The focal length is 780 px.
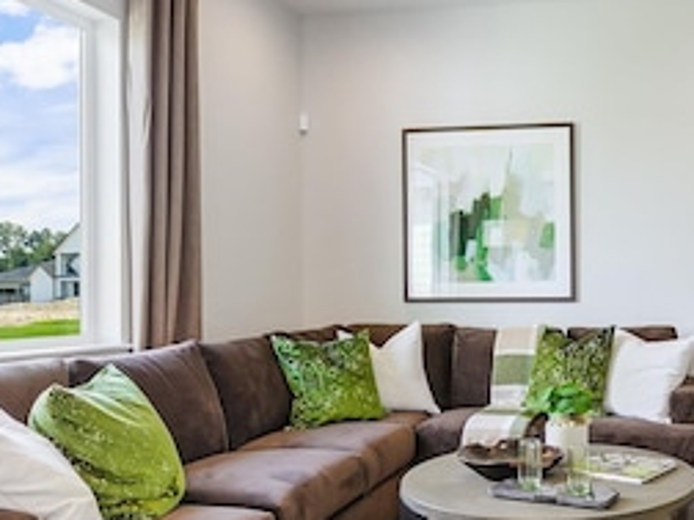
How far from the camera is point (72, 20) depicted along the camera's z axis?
3.85 m

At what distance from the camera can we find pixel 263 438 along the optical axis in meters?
3.72

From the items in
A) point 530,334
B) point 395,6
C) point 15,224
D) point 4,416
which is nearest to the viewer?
point 4,416

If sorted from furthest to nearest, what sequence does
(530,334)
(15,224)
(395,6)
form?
(395,6), (530,334), (15,224)

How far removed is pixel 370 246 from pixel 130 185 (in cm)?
175

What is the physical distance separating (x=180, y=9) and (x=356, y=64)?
1518 millimetres

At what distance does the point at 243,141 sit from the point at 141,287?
1242 mm

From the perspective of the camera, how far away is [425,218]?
16.5 ft

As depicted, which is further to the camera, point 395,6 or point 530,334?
point 395,6

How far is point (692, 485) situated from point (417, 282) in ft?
9.49

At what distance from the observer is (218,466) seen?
3084mm

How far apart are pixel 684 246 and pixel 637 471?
2.33m

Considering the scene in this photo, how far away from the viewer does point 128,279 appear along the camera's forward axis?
3.87 metres

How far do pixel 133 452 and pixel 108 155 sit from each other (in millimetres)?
1736

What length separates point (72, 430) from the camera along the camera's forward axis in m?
2.49

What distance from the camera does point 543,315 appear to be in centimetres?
470

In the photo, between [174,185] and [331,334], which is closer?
[174,185]

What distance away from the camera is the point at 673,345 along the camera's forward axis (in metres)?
3.84

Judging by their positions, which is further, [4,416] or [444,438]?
[444,438]

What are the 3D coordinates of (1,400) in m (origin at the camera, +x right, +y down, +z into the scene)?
(-0.97, 0.43, 2.65)

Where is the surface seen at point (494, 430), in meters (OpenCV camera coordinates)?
(0.72, 0.84, 3.70)

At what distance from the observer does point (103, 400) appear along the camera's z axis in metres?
2.70

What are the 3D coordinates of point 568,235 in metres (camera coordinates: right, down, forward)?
(1.37, -0.15, 4.62)
